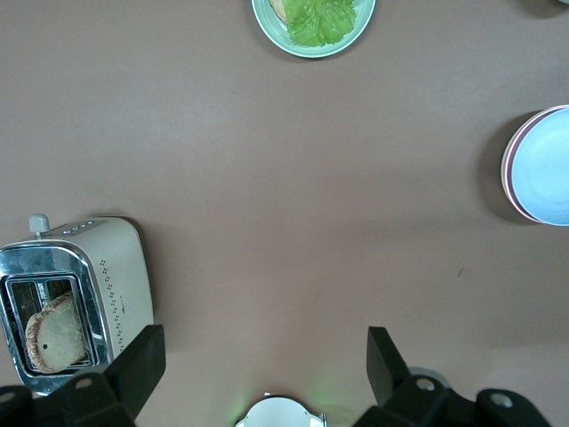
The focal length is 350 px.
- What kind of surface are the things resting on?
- They are resting on a plain, smooth grey-brown surface.
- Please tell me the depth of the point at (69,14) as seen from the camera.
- 57.5 centimetres
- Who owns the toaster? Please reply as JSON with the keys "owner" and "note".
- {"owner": null, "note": "The photo can't show who owns the toaster."}
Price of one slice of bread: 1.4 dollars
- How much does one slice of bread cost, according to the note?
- 1.4 dollars
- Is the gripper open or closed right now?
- It looks open.
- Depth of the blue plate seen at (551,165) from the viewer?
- 59.2 centimetres
